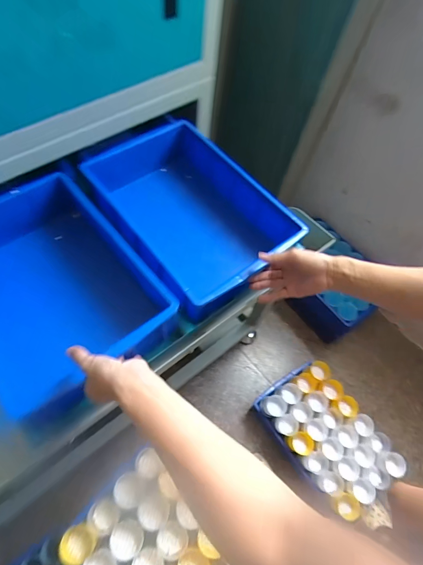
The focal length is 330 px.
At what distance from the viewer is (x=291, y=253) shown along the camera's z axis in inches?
21.05

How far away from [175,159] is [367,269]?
52.3cm

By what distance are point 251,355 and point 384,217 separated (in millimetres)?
674

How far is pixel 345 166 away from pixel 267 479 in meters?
1.082

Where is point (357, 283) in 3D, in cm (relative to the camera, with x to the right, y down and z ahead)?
(21.2, 0.2, 48.3)

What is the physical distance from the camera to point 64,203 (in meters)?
0.689

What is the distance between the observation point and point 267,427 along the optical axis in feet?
3.650

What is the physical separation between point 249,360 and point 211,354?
187 millimetres

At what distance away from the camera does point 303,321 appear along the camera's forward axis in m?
1.299

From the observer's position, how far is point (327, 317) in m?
1.297

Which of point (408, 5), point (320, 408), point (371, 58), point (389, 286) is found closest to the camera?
point (389, 286)

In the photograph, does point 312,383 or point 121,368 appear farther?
point 312,383

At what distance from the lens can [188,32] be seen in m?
0.611

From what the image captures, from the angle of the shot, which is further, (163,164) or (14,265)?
(163,164)

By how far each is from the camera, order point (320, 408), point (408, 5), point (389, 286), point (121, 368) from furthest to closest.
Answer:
1. point (320, 408)
2. point (408, 5)
3. point (389, 286)
4. point (121, 368)

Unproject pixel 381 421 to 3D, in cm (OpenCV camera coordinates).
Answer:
(58.5, 48.2, 112.9)

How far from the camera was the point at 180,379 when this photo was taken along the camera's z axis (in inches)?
43.07

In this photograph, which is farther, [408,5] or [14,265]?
[408,5]

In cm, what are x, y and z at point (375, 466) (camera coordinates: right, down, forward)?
(46.6, 52.6, 92.9)

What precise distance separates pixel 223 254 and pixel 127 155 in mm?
314

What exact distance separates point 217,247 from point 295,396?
1.902ft

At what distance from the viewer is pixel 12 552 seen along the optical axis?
91.0 centimetres

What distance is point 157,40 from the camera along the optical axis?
0.627 meters
